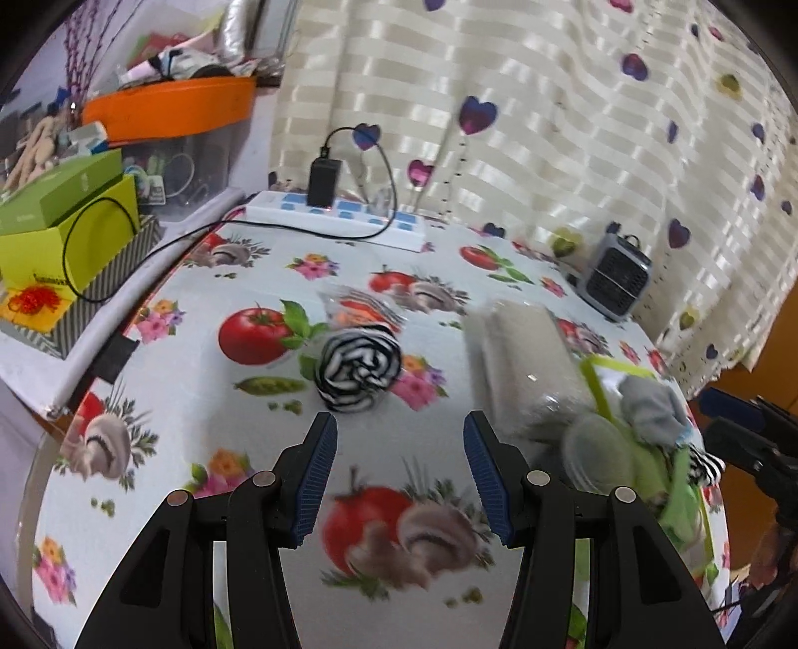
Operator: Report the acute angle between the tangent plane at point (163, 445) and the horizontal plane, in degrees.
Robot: 0 degrees
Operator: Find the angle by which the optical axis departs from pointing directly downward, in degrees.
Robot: 49 degrees
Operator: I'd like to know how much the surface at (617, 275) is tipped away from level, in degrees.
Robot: 84 degrees
